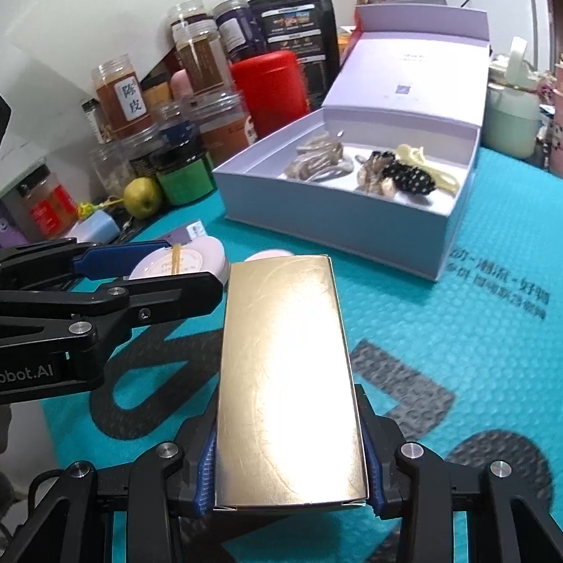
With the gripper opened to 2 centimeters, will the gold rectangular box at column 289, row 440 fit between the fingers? no
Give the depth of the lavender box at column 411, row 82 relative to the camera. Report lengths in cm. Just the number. 30.7
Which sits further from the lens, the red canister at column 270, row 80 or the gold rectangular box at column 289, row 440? red canister
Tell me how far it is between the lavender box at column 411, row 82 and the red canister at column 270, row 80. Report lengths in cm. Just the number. 19.1
